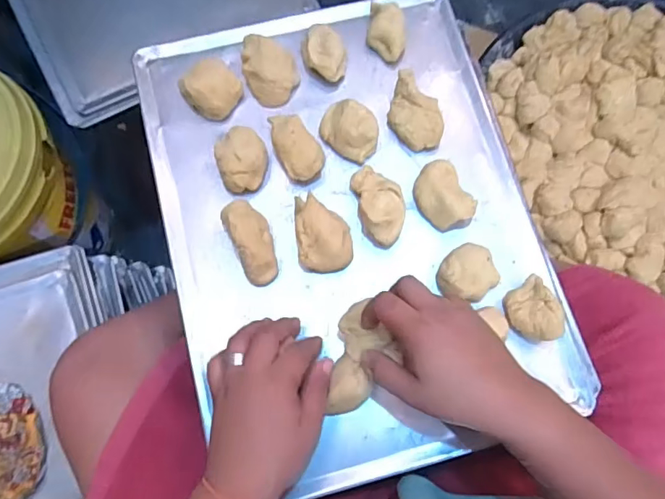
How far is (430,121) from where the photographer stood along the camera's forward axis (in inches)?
18.01

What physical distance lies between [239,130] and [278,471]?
30.0cm

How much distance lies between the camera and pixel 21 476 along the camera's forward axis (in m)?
0.520

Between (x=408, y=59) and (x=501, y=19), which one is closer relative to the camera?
(x=408, y=59)

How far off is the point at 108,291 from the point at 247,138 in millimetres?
314

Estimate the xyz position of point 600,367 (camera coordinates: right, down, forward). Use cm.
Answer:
(26.9, 11.9, 45.9)

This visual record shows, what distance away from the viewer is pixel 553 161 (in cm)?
77.9

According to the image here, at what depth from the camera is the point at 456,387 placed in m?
0.319

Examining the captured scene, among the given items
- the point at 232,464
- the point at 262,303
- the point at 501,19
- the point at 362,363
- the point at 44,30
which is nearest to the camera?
the point at 232,464

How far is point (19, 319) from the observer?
58.8cm

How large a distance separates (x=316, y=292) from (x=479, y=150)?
0.211 meters

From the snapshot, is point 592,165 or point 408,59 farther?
point 592,165

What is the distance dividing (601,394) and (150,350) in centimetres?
45.9

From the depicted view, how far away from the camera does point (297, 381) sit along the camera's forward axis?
354 millimetres

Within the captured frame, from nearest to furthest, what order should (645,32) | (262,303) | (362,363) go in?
(362,363)
(262,303)
(645,32)

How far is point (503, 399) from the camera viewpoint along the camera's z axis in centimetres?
31.1

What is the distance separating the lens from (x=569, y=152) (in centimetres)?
76.9

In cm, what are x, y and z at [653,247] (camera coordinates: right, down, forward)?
(48.2, -0.1, 69.5)

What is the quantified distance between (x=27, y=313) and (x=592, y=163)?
81.9 cm

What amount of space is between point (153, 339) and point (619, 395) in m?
0.477

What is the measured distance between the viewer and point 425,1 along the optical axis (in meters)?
0.529

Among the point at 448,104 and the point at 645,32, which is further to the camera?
the point at 645,32

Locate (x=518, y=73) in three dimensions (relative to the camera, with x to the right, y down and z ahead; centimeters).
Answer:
(31.1, -28.6, 80.7)
